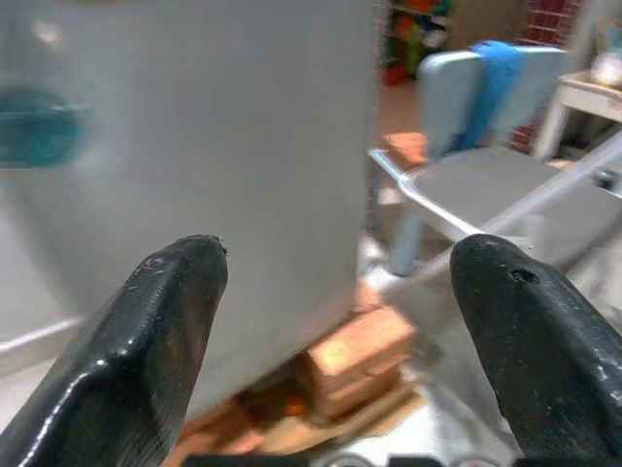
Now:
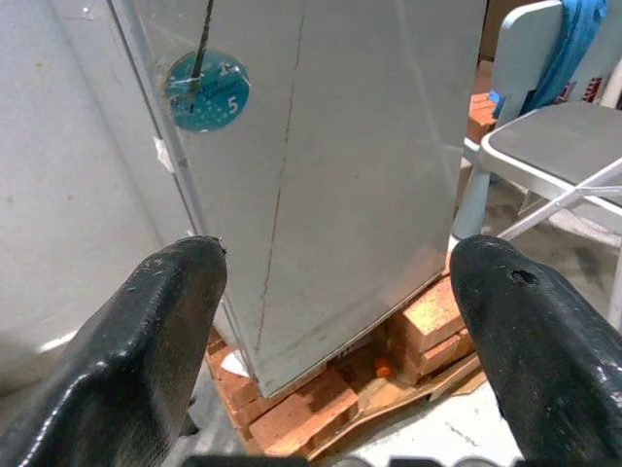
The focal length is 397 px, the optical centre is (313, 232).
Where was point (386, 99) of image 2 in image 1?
[265, 144]
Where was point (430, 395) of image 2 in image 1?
[339, 437]
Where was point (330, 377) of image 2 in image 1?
[237, 415]
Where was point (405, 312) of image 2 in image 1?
[315, 351]
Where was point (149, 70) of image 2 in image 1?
out of view
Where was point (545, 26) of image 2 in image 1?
[465, 76]
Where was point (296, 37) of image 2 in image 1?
[145, 82]
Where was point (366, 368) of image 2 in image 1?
[277, 406]
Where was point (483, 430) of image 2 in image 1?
out of view
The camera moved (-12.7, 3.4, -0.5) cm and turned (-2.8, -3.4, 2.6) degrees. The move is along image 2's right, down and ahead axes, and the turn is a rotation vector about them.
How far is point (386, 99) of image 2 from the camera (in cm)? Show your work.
In image 1: (265, 144)
Lens distortion: small
With the camera's turn undone = (265, 144) rotated by (2.8, 3.4, -2.6) degrees = (284, 126)
Disparity in x = 284 - 386 = -102 px
Pixels from centre = 284 - 313 = -29 px
Depth = (focal length · move right - pixels from centre · move ahead) / disparity = (397 · (-12.7) - (-29) · (-0.5)) / (-102) = (-5041.9 - 14.5) / (-102) = -5056.4 / (-102) = 49.6 cm
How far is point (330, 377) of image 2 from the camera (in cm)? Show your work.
In image 1: (237, 415)
Lens distortion: small
With the camera's turn undone = (237, 415) rotated by (2.8, 3.4, -2.6) degrees = (270, 393)
Disparity in x = 270 - 330 = -60 px
Pixels from centre = 270 - 313 = -43 px
Depth = (focal length · move right - pixels from centre · move ahead) / disparity = (397 · (-12.7) - (-43) · (-0.5)) / (-60) = (-5041.9 - 21.5) / (-60) = -5063.4 / (-60) = 84.4 cm
